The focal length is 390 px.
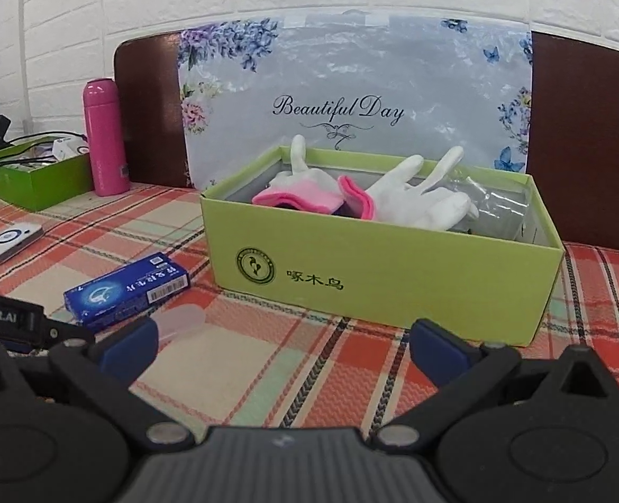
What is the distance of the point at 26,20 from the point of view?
2.051ft

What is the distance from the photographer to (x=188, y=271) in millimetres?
370

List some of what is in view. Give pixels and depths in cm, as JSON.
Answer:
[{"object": "lime-green box", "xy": [387, 274], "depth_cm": 27.6}, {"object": "blue packet", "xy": [128, 292], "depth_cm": 30.8}]

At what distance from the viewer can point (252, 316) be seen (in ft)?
1.022

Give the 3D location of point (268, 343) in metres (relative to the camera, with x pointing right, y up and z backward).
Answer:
(-0.029, -0.068, -0.282)

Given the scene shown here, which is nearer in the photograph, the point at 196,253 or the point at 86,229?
the point at 196,253

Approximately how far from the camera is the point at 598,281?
12.71 inches

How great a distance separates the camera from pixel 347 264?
0.284 metres

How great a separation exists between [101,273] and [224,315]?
0.507ft

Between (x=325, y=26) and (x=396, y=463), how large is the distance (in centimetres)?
48.0

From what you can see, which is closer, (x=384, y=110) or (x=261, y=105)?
(x=384, y=110)

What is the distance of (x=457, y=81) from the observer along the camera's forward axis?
15.62 inches

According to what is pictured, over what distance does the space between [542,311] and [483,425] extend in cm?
23.3

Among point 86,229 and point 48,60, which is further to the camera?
point 48,60

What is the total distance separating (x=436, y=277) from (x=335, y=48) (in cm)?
31.6

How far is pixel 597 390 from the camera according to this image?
2.63 inches

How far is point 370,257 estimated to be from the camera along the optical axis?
0.900 feet

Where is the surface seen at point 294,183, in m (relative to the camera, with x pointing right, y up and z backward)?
(-0.012, 0.056, -0.324)
